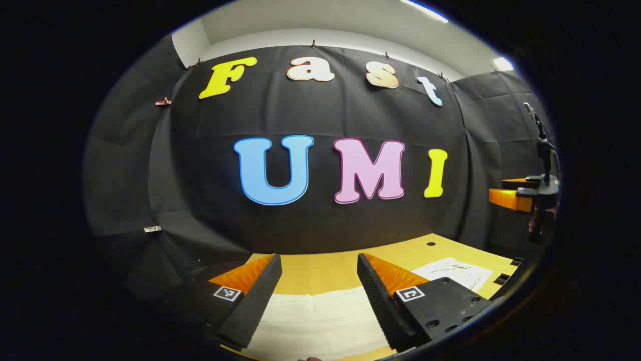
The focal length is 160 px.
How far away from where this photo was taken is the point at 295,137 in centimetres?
53.9

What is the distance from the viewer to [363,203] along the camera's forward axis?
634mm

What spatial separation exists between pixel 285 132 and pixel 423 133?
0.63 meters

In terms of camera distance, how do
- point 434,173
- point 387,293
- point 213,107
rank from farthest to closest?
point 434,173 > point 213,107 > point 387,293

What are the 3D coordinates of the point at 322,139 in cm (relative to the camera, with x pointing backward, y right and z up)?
(-56.6, 0.9, 18.3)

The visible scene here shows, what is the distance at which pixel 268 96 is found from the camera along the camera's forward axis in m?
0.50

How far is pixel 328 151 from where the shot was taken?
57.6 centimetres

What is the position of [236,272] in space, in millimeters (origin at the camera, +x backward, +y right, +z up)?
(-93, -64, -77)

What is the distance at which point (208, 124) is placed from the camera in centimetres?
48.5

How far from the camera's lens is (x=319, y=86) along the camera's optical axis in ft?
1.72

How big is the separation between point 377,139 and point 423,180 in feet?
1.08

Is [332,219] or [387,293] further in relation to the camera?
[332,219]

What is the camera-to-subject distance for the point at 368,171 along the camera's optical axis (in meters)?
0.60

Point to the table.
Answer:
[320,268]

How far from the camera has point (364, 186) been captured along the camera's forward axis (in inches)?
23.82

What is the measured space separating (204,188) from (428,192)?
1014 mm

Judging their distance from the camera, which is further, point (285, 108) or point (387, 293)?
point (285, 108)

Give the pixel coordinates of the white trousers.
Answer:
(320,321)

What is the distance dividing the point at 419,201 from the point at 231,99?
983mm
